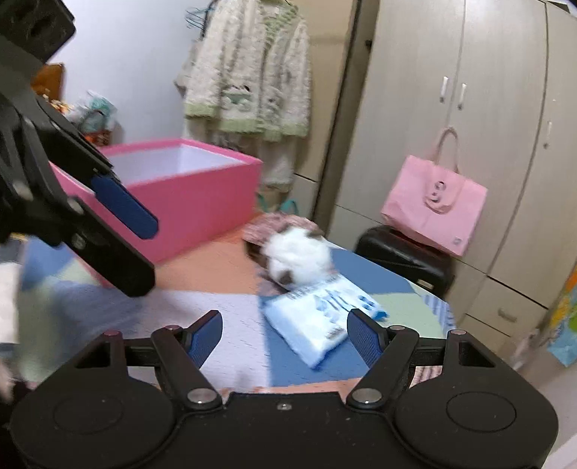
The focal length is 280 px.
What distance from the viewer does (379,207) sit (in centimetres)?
104.8

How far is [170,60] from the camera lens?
1.207 metres

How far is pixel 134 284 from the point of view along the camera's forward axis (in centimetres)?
10.2

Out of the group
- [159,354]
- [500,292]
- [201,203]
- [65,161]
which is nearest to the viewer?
[159,354]

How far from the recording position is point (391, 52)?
2.778 ft

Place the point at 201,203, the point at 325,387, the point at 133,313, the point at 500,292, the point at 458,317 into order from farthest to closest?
the point at 458,317 → the point at 500,292 → the point at 201,203 → the point at 133,313 → the point at 325,387

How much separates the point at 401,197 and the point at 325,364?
0.770m

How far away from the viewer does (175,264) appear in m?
0.322

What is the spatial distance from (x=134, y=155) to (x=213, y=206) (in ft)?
0.658

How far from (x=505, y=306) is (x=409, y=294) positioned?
0.821m

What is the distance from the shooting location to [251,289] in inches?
12.23

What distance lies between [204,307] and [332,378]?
0.142 metres

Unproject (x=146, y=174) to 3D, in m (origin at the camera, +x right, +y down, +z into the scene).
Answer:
(-0.259, -0.113, 0.458)

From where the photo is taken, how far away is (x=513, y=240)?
2.487ft

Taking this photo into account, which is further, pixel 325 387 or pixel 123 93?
pixel 123 93

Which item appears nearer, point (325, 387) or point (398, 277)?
point (325, 387)

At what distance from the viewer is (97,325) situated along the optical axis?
203mm

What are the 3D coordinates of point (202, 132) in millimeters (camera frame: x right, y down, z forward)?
(-325, -397, 990)

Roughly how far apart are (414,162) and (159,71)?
4.363ft

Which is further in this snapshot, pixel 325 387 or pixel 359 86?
pixel 359 86

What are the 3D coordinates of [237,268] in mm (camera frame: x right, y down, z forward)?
(-63, 42, 344)

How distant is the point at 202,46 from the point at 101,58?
0.624 m

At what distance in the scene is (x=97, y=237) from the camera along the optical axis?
8.7 cm
